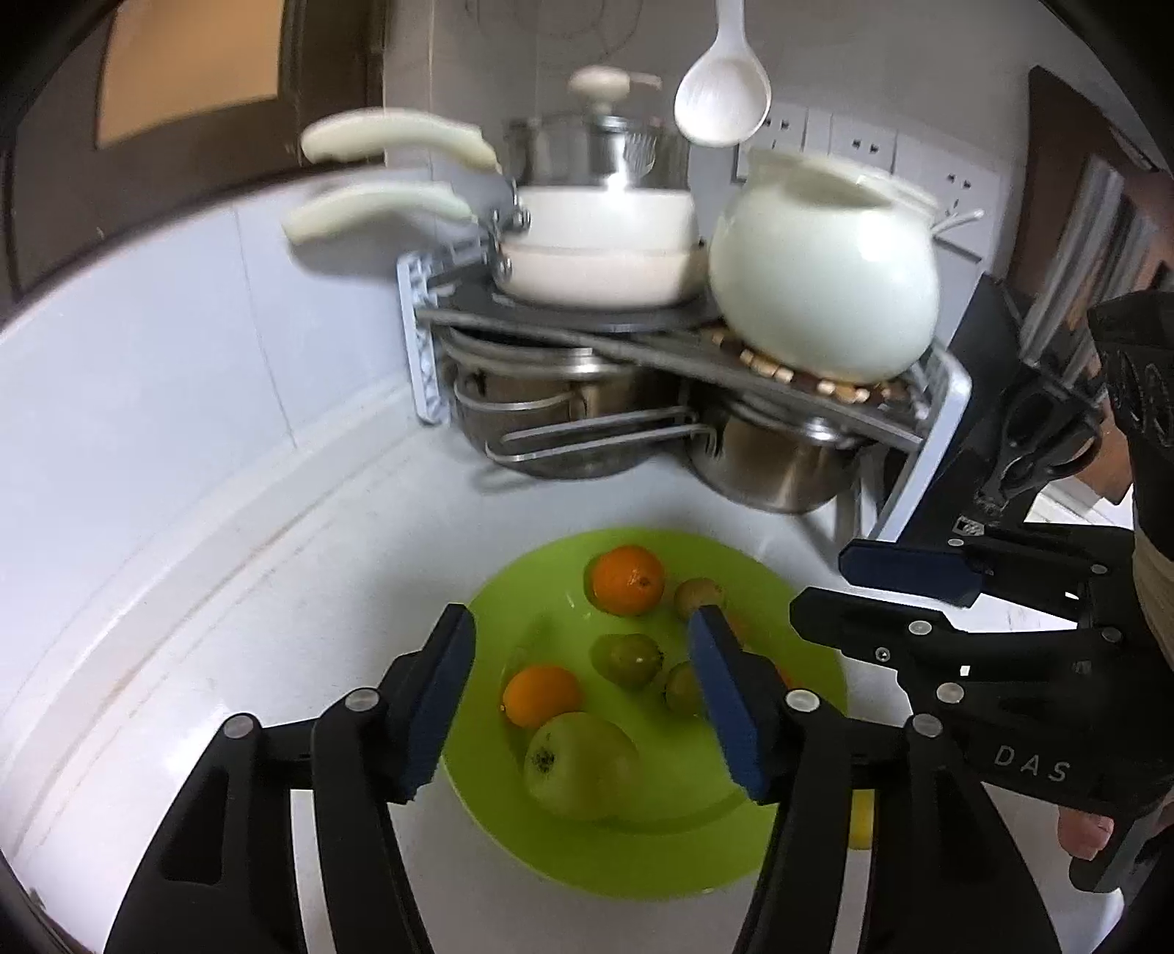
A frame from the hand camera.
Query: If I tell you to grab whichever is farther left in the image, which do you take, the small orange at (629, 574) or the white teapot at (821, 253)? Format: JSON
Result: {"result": "the small orange"}
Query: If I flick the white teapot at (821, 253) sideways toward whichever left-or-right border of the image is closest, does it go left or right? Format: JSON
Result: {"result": "right"}
